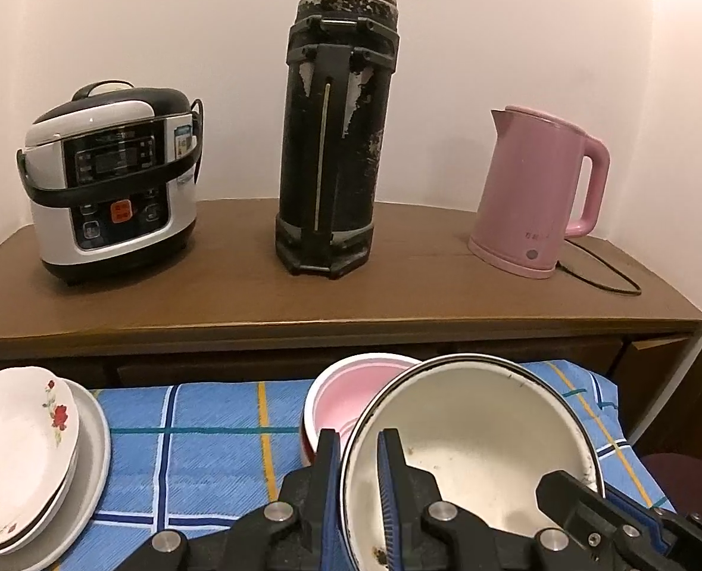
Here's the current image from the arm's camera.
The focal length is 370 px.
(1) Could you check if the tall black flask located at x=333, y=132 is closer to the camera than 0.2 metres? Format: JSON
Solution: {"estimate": false}
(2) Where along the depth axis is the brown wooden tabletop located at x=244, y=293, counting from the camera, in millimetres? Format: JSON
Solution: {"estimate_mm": 345}
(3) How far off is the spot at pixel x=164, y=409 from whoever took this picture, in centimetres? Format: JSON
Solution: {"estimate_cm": 25.8}
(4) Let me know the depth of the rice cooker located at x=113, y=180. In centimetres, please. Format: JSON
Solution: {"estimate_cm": 28.4}
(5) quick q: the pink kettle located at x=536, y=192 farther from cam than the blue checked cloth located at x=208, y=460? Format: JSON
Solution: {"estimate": true}
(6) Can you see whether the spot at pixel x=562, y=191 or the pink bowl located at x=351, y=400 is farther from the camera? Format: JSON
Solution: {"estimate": "spot at pixel x=562, y=191"}
